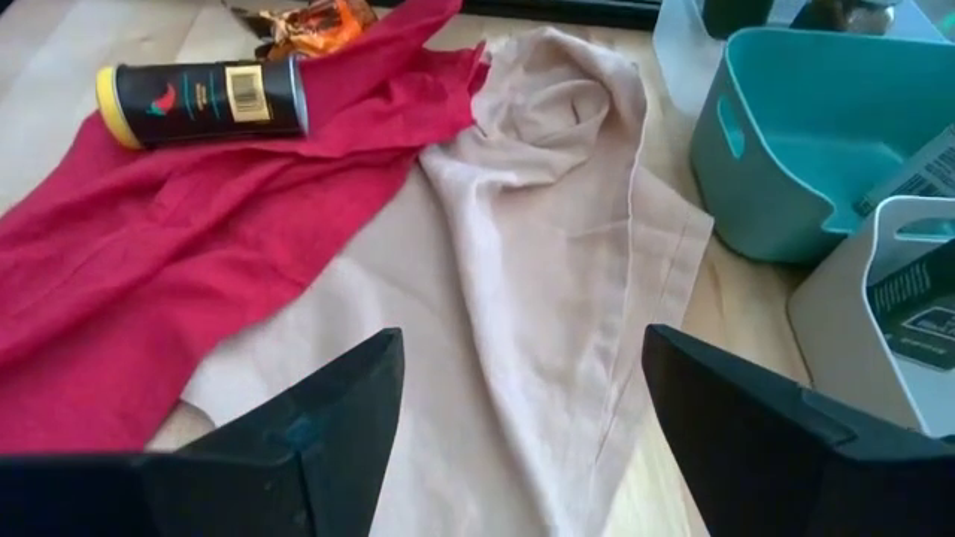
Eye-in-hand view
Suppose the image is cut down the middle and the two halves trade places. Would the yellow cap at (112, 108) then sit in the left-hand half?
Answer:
No.
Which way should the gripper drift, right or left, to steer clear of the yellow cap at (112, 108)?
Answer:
Right.
